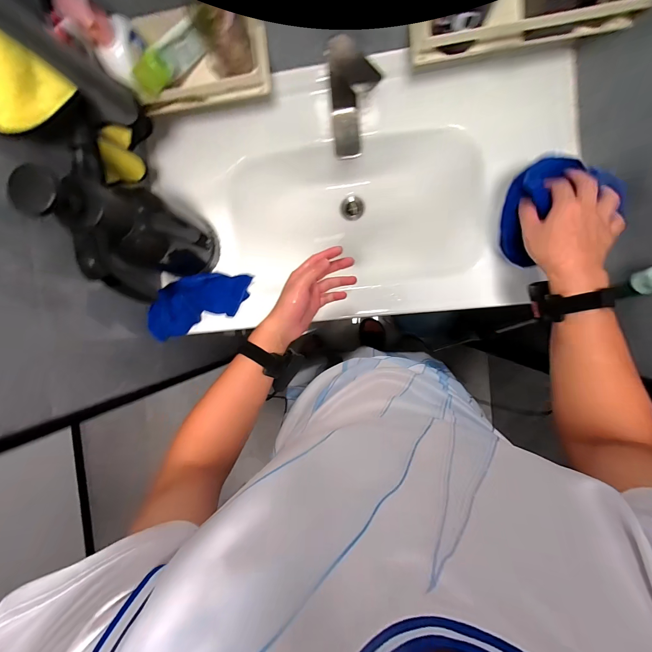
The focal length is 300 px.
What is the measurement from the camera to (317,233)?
76.5 centimetres

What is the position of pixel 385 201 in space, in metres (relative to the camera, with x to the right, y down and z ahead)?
(0.140, -0.293, 0.709)

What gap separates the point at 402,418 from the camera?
1.186 feet

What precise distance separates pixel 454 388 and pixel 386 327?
0.921 m

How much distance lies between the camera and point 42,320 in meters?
0.395

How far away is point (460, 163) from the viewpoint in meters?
0.588

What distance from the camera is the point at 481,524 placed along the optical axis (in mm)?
195

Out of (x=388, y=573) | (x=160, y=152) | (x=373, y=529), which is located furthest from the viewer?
(x=160, y=152)

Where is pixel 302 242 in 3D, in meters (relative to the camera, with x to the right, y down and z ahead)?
(-0.060, -0.212, 0.764)

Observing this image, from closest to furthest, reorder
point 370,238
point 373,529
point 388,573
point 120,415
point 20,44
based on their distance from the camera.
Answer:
point 388,573, point 373,529, point 20,44, point 370,238, point 120,415

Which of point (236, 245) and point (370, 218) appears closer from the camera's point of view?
point (236, 245)

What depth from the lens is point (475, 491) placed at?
21.7 cm

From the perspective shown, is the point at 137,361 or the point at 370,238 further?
the point at 370,238

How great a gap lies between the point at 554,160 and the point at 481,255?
0.641 ft

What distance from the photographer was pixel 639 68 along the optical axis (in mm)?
425

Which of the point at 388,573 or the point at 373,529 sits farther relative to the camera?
the point at 373,529

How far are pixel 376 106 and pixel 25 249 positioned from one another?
67.1 cm

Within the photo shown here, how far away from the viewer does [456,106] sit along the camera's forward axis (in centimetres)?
64.6

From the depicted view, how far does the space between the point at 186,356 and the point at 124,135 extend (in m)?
0.449

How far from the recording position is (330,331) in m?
1.474

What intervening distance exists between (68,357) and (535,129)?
2.986 ft

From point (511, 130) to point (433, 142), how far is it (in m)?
0.181

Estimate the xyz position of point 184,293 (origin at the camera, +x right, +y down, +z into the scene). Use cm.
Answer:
(-27.7, -6.4, 59.3)
